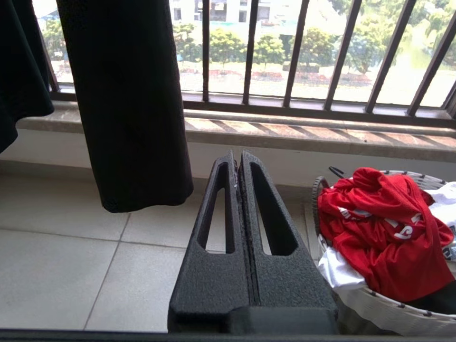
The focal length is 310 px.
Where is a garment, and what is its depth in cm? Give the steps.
Location: (381, 227)
Endpoints: (346, 260), (429, 210)
Size in pixels = √((429 - 346)² + (260 - 210)²) = 97 px
True size ≈ 15.7 cm
Distance = focal length · true size / size in pixels = 310 · 15.7 / 97 = 50.2 cm
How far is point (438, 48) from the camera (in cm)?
80.9
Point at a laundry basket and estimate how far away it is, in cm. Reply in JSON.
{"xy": [372, 315], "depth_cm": 54.8}
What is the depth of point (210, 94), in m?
0.991
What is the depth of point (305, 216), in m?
1.044
